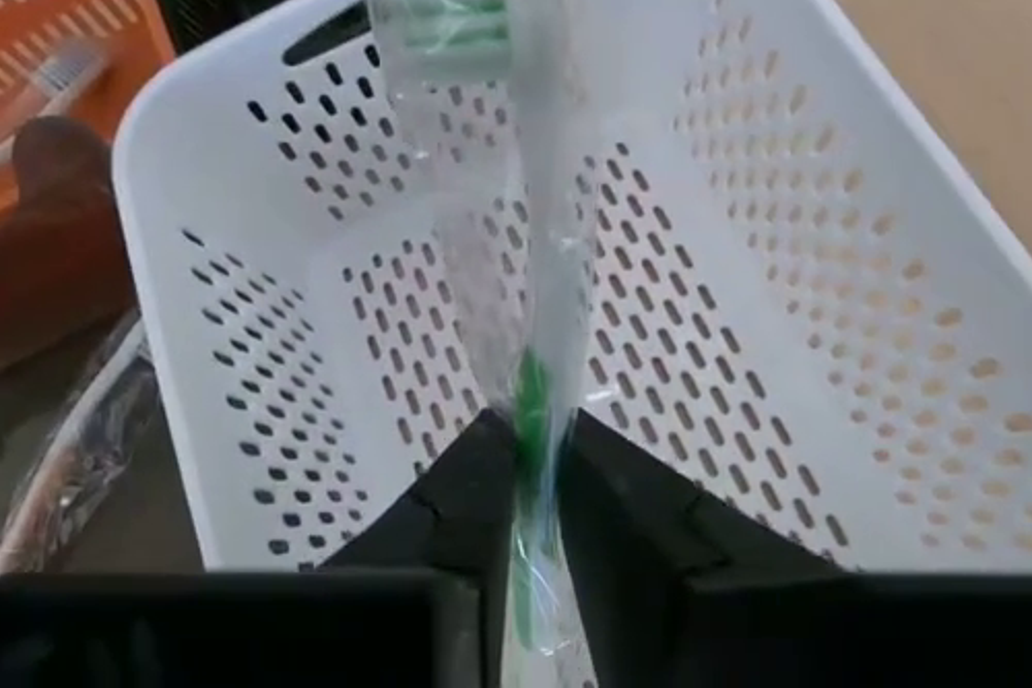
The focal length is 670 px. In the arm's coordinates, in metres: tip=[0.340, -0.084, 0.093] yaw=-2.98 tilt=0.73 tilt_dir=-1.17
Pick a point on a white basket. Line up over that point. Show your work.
White basket: at (849, 364)
Going straight down, the gripper lands at: (566, 486)
Error right in the picture ≈ 0.073 m
Error up in the picture ≈ 0.027 m
Picture right, in the arm's axes = (cos(yaw), sin(yaw)) = (cos(-2.98), sin(-2.98)) = (-0.987, -0.161)
Picture up, in the arm's axes = (-sin(yaw), cos(yaw)) = (0.161, -0.987)
Move = error right × picture right + error up × picture up = 0.073 × (-0.987, -0.161) + 0.027 × (0.161, -0.987) = (-0.068, -0.038) m
New position = tip + move = (0.340, -0.084) + (-0.068, -0.038) = (0.272, -0.122) m
Distance to move = √((-0.068)² + (-0.038)²) = 0.078 m
Lined up to begin with (within 0.02 m)? 0.078 ≥ 0.02, so no
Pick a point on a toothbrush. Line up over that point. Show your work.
Toothbrush: at (75, 67)
Going straight down, the gripper lands at: (566, 486)
Error right in the picture ≈ -0.174 m
Error up in the picture ≈ 0.155 m
Picture right, in the arm's axes = (cos(yaw), sin(yaw)) = (cos(-2.98), sin(-2.98)) = (-0.987, -0.161)
Picture up, in the arm's axes = (-sin(yaw), cos(yaw)) = (0.161, -0.987)
Move = error right × picture right + error up × picture up = -0.174 × (-0.987, -0.161) + 0.155 × (0.161, -0.987) = (0.197, -0.125) m
New position = tip + move = (0.340, -0.084) + (0.197, -0.125) = (0.537, -0.209) m
Distance to move = √(0.197² + (-0.125)²) = 0.233 m
Lined up to begin with (within 0.02 m)? 0.233 ≥ 0.02, so no
